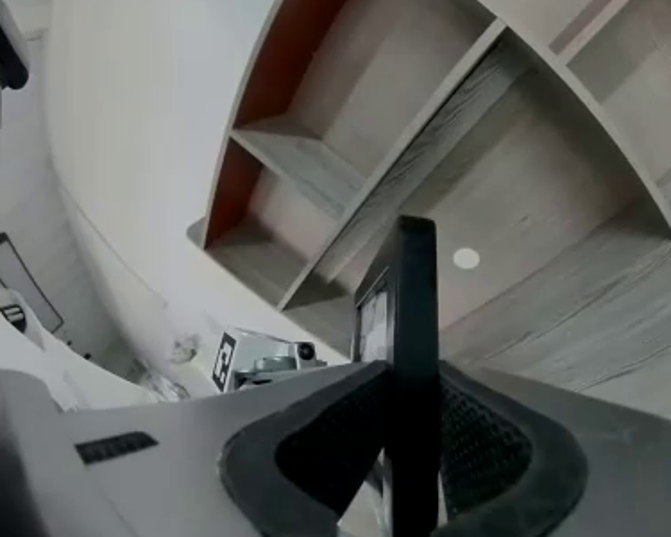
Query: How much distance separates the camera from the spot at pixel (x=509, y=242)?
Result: Estimated at 44.6 centimeters.
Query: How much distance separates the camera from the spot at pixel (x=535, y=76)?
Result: Estimated at 25.6 centimeters.
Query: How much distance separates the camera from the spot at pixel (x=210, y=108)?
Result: Estimated at 57.1 centimeters.
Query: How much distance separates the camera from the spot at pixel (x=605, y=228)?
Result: Estimated at 31.6 centimeters.
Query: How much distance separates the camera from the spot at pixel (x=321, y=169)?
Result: Estimated at 43.8 centimeters.
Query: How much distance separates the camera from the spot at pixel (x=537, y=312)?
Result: Estimated at 39.1 centimeters.
